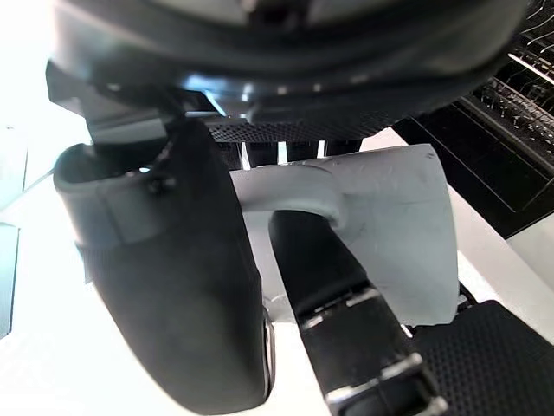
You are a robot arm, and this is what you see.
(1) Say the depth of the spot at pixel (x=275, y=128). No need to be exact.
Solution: around 0.07 metres
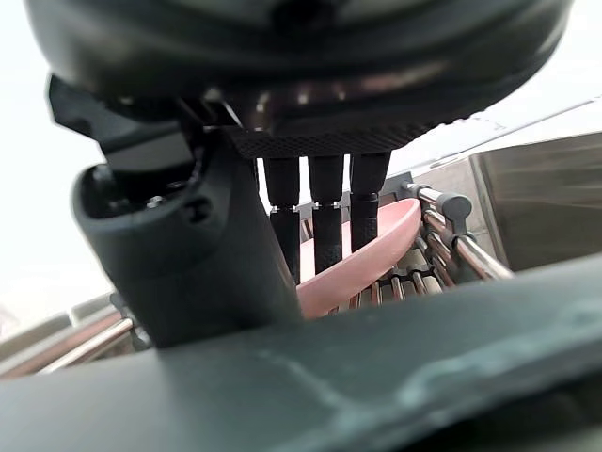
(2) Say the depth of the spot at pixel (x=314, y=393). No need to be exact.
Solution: around 0.06 metres
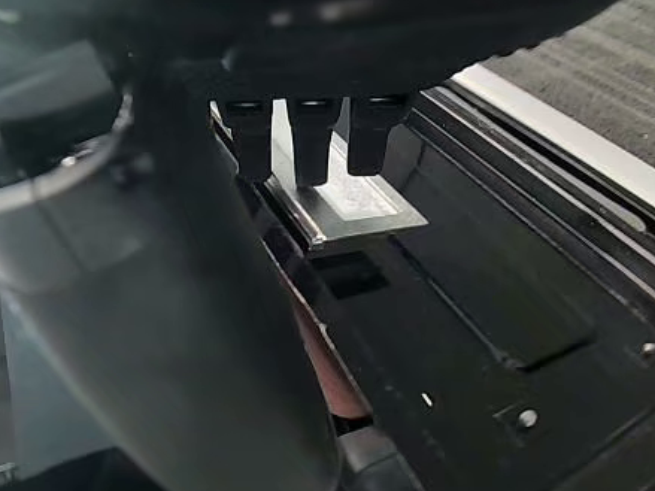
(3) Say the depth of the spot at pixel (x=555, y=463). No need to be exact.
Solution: around 0.15 metres
